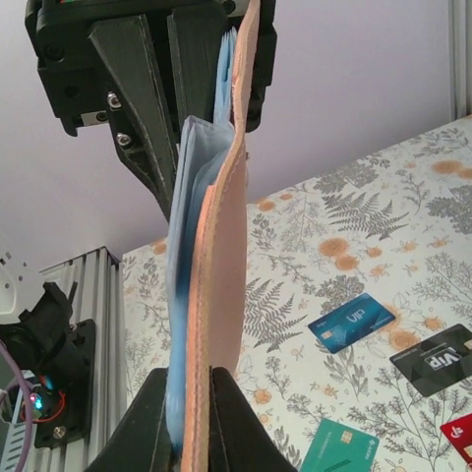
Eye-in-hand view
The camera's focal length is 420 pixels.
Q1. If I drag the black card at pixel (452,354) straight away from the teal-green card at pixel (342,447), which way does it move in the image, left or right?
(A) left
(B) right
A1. B

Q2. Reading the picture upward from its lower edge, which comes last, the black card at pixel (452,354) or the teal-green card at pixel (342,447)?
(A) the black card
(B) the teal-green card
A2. A

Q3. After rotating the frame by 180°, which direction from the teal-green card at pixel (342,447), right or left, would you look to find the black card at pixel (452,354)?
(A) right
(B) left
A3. B

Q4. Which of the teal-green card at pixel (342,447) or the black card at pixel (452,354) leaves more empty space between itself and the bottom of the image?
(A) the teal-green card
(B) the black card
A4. B

